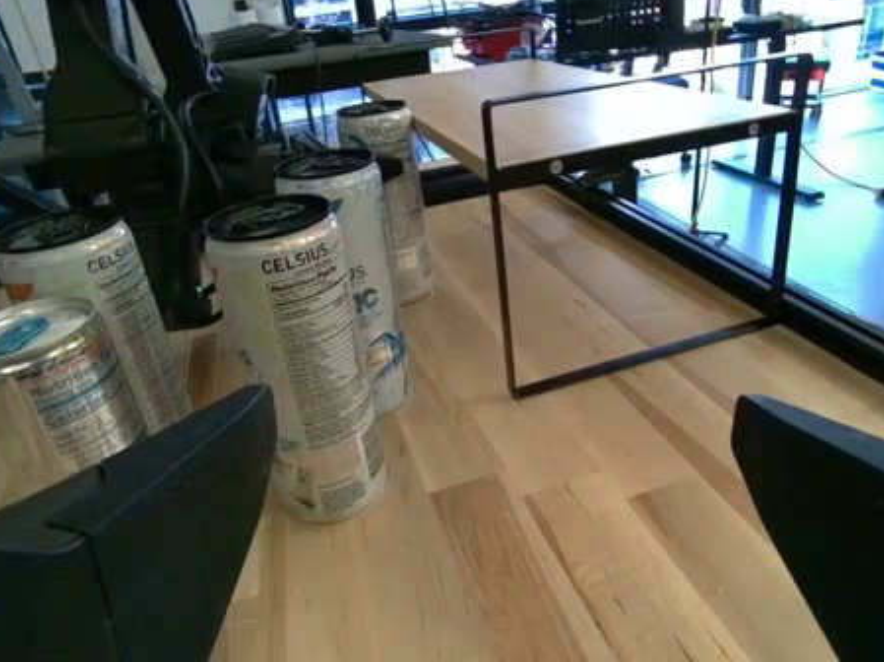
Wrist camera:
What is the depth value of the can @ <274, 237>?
The estimated depth of the can @ <274, 237> from the camera is 25.3 cm.
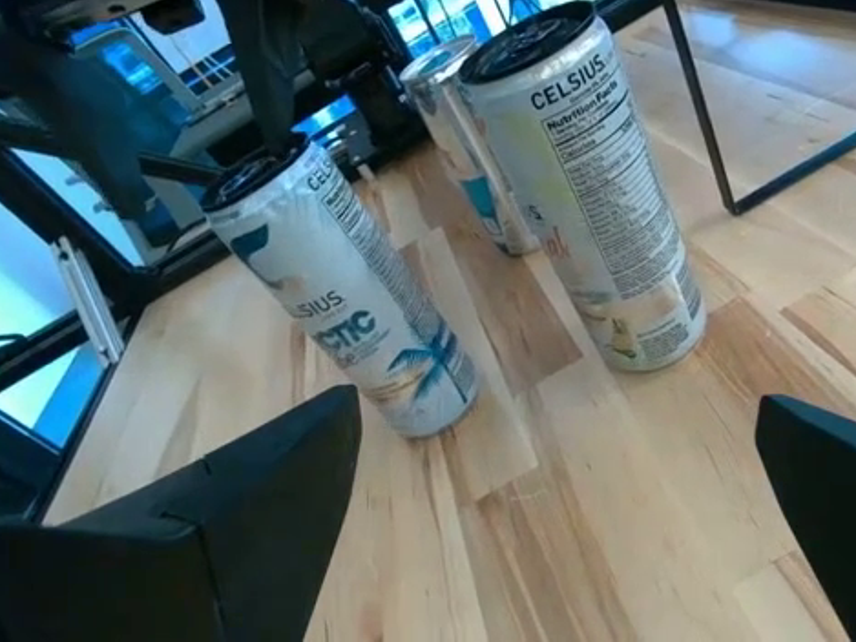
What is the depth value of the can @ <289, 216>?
The estimated depth of the can @ <289, 216> from the camera is 22.8 cm.
